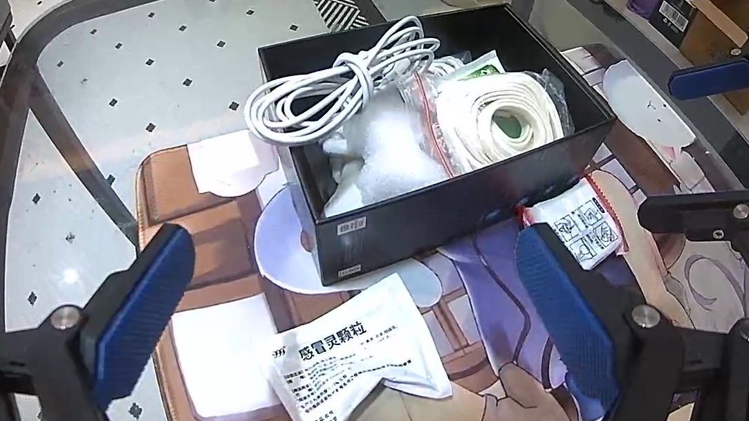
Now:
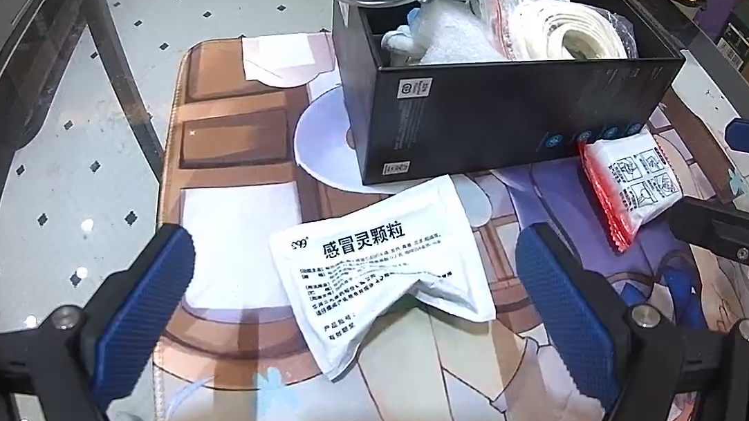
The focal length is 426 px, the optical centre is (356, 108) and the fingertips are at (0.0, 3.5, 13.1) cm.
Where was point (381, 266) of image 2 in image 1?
[350, 363]
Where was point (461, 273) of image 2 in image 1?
[419, 358]
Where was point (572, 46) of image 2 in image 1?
[504, 114]
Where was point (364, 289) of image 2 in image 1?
[339, 388]
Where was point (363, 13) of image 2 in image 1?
[293, 149]
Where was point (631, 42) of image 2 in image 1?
[563, 104]
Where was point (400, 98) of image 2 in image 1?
[340, 234]
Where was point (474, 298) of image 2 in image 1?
[433, 379]
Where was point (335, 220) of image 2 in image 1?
[305, 326]
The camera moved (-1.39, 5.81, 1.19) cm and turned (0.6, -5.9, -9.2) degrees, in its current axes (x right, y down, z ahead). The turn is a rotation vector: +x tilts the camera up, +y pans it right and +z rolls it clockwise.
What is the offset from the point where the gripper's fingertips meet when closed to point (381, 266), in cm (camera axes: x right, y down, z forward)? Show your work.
In image 1: (350, 363)
Lens distortion: too large to triangulate
Depth ≈ 16.3 cm
Right of the camera ≈ 1.0 cm
Down from the camera ≈ 6.4 cm
Offset = (right, down, depth) - fingertips = (1.0, 6.4, 16.3) - (0.0, 3.5, 13.1) = (1.0, 2.9, 3.2) cm
Between the fingers? no
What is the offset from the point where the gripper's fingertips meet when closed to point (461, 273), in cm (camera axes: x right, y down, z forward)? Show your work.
In image 1: (419, 358)
Lens distortion: too large to triangulate
Depth ≈ 15.6 cm
Right of the camera ≈ 4.2 cm
Down from the camera ≈ 6.5 cm
Offset = (right, down, depth) - fingertips = (4.2, 6.5, 15.6) - (0.0, 3.5, 13.1) = (4.2, 3.0, 2.5) cm
Between the fingers? no
